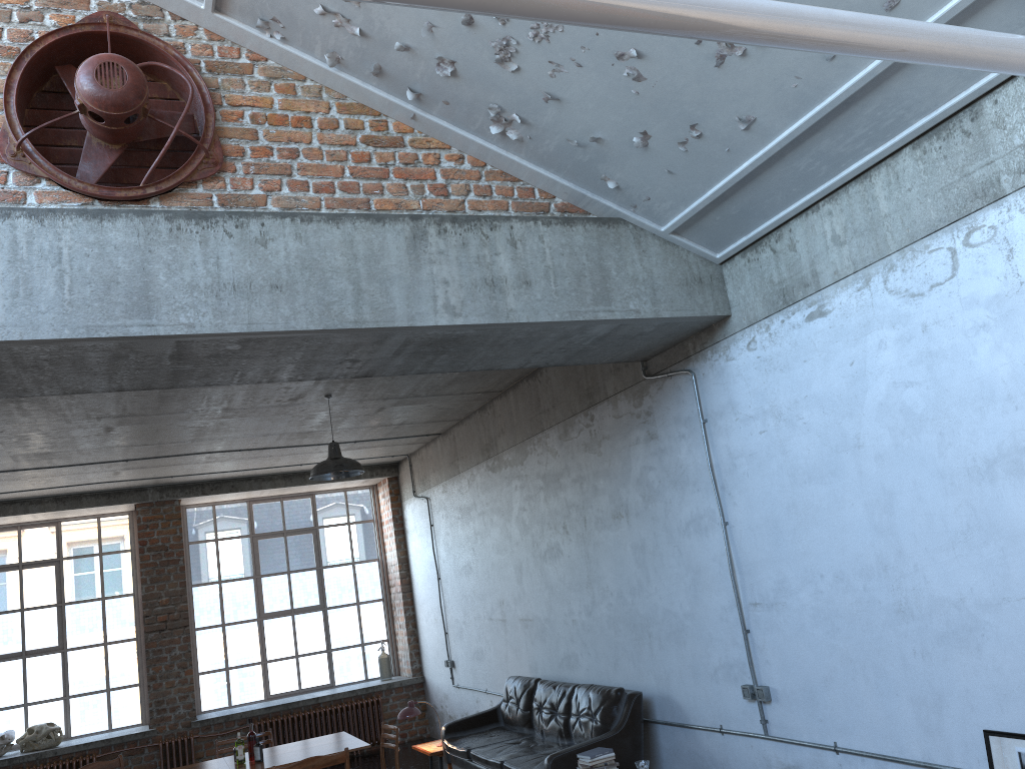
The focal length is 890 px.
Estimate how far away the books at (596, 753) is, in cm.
614.3
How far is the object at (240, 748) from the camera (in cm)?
710.7
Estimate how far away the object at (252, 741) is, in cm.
719.1
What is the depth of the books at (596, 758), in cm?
613.2
